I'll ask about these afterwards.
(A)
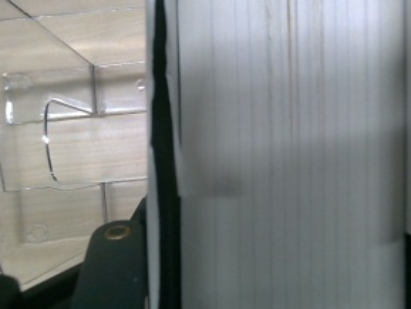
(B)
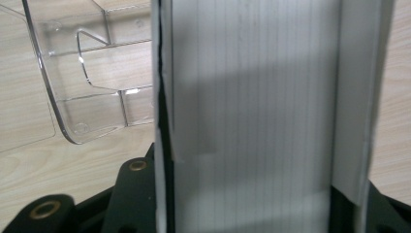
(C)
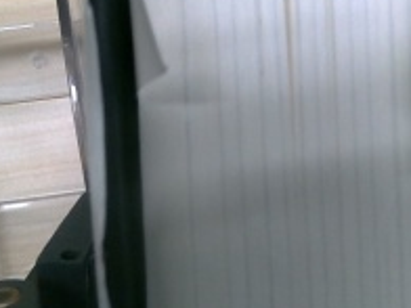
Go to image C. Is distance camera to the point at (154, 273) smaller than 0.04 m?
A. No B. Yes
A. No
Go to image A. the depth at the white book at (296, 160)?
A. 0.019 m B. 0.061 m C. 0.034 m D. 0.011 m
B. 0.061 m
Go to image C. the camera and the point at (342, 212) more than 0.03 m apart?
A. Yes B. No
A. Yes
